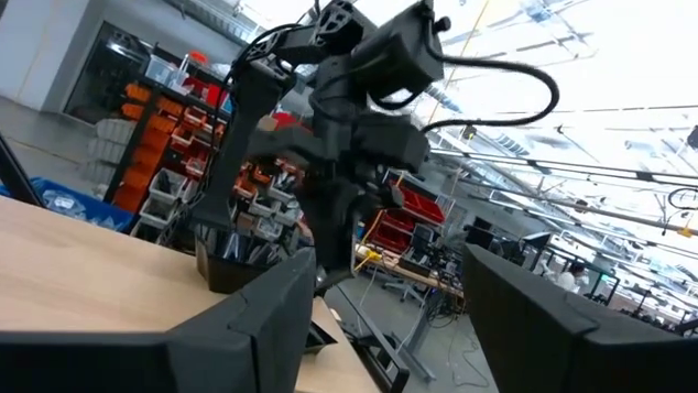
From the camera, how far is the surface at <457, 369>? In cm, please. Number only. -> 298.5
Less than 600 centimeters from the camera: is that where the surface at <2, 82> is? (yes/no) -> Yes
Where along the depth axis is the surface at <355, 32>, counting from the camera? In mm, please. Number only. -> 355
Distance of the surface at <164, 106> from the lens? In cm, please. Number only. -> 227.7
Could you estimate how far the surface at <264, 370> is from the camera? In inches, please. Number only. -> 2.5
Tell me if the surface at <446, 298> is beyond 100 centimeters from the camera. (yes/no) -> Yes
